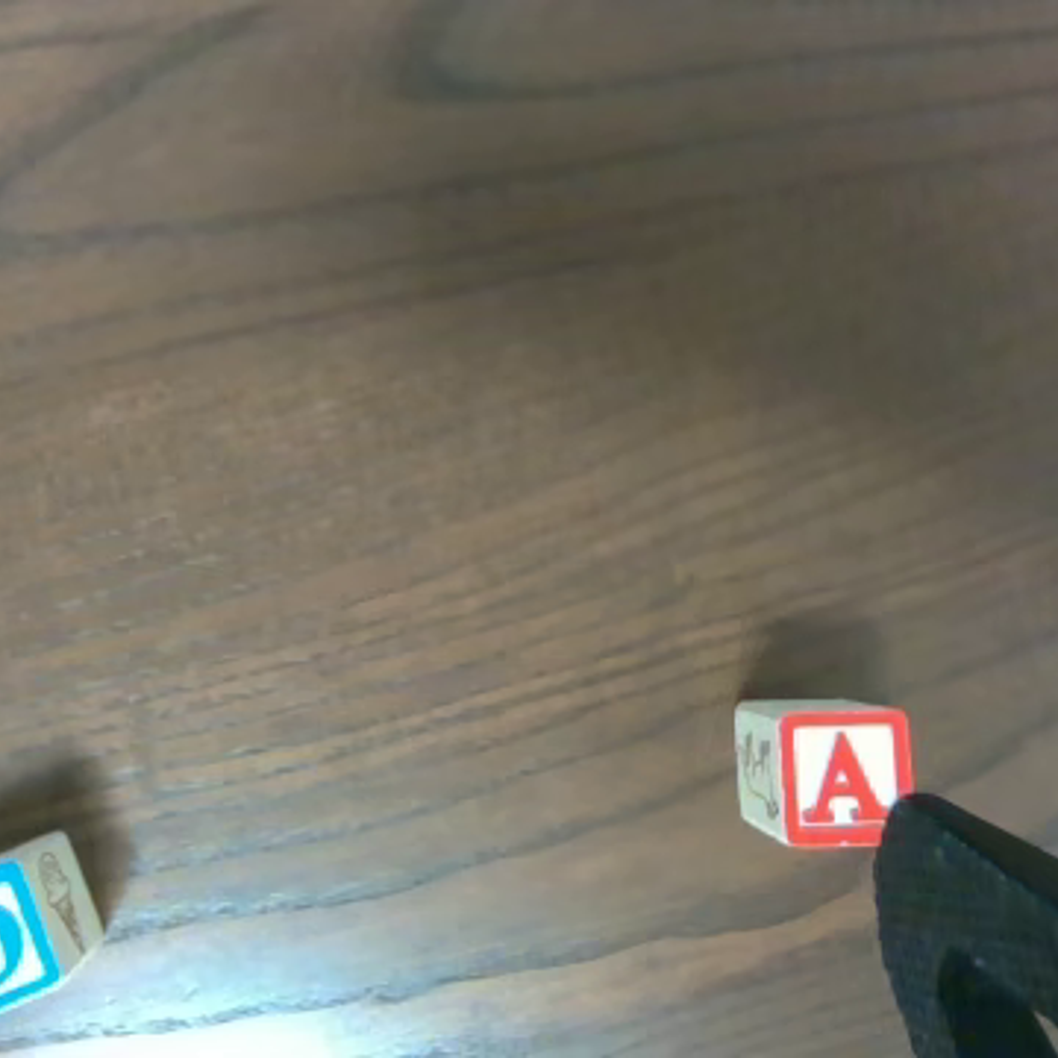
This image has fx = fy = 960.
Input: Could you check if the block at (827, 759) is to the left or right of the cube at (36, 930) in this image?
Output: Right
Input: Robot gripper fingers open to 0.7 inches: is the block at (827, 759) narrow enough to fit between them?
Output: No
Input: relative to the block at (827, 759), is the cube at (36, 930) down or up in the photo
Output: Down
